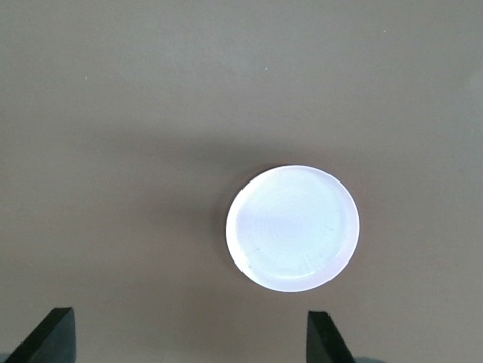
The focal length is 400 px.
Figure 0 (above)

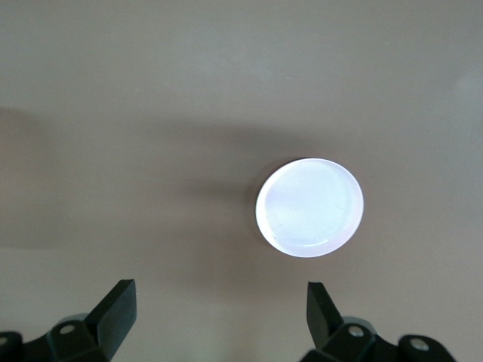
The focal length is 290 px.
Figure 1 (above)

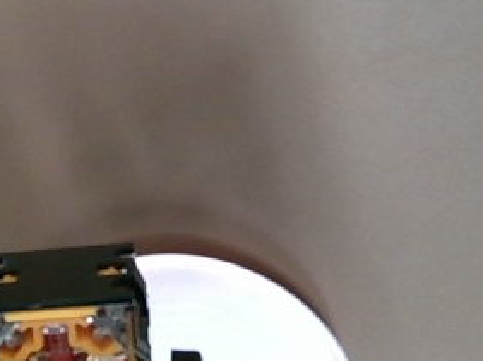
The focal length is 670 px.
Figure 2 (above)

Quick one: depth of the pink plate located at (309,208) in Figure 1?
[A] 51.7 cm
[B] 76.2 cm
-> A
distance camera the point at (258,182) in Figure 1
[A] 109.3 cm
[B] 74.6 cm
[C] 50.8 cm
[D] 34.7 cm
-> C
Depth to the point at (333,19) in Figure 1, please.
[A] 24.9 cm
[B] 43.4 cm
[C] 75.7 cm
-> B
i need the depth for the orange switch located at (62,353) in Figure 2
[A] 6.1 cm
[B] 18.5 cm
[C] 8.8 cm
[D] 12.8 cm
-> D
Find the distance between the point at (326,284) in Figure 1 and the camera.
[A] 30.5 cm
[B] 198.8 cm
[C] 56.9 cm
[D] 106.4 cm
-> C
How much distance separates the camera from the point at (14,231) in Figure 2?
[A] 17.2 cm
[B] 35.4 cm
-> B
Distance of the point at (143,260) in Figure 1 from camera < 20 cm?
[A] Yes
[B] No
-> B
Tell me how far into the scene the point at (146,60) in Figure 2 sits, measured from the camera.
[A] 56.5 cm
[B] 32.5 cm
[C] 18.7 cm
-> B
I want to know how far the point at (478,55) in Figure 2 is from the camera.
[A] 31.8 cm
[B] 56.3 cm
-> A
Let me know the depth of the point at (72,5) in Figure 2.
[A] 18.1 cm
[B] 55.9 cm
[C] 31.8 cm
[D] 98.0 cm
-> C
